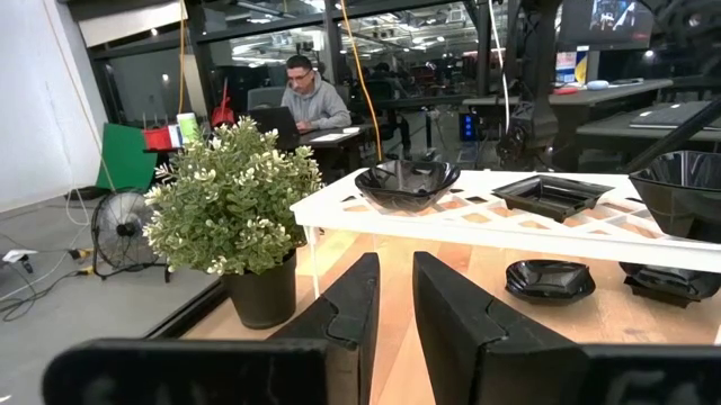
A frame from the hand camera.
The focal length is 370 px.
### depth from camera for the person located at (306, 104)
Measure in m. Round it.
2.7 meters

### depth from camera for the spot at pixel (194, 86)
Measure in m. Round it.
4.0 meters

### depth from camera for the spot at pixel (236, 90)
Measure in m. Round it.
4.0 meters

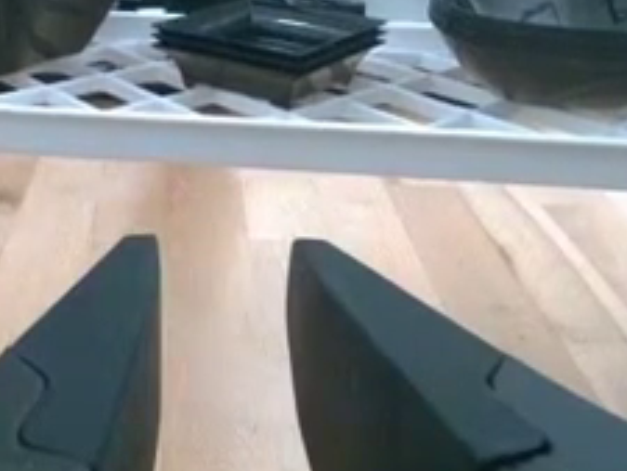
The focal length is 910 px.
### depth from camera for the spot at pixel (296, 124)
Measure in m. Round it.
0.3 meters

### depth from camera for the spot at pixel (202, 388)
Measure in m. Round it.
0.4 meters

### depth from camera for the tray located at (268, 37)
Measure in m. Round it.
0.3 meters

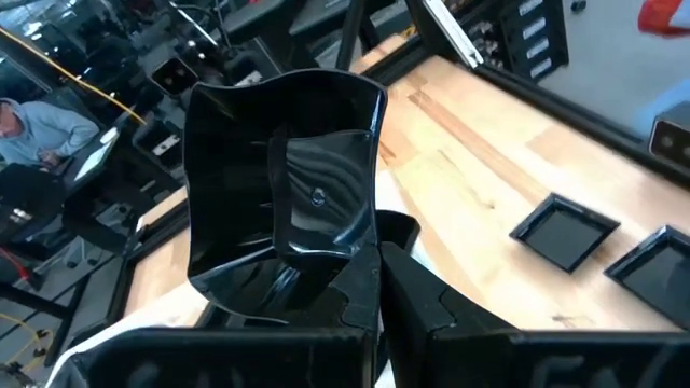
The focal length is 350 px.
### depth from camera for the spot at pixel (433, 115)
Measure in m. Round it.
0.5 meters

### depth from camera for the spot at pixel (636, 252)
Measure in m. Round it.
0.3 meters

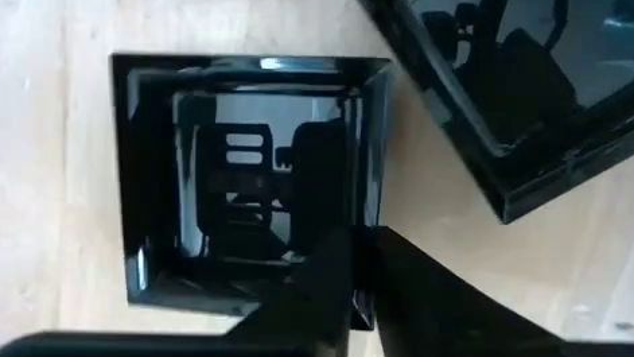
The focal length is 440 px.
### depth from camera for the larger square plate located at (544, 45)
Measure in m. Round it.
0.1 meters

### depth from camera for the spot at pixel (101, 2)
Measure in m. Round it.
0.1 meters

